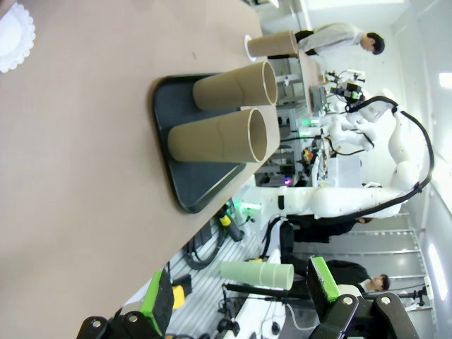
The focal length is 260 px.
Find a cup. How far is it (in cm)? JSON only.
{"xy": [250, 85], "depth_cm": 44.2}
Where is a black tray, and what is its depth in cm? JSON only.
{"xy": [196, 181], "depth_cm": 51.7}
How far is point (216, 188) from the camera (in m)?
0.580
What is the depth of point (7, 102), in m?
0.194
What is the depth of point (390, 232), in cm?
369.1
